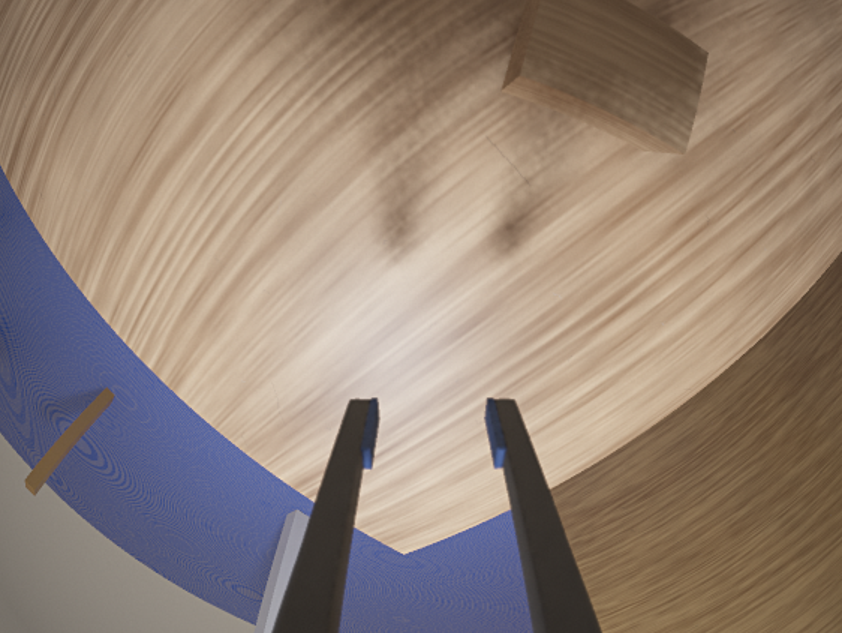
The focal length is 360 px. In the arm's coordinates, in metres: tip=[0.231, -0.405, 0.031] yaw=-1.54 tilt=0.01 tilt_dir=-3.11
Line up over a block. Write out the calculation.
Block: at (606, 65)
Going straight down, the gripper lands at: (430, 326)
Error right in the picture ≈ 0.048 m
Error up in the picture ≈ 0.095 m
Picture right, in the arm's axes = (cos(yaw), sin(yaw)) = (cos(-1.54), sin(-1.54)) = (0.031, -1.000)
Picture up, in the arm's axes = (-sin(yaw), cos(yaw)) = (1.000, 0.031)
Move = error right × picture right + error up × picture up = 0.048 × (0.031, -1.000) + 0.095 × (1.000, 0.031) = (0.096, -0.045) m
New position = tip + move = (0.231, -0.405) + (0.096, -0.045) = (0.327, -0.450) m
Length of the move = √(0.096² + (-0.045)²) = 0.106 m
Lined up before moving (within 0.02 m)? 0.106 ≥ 0.02, so no
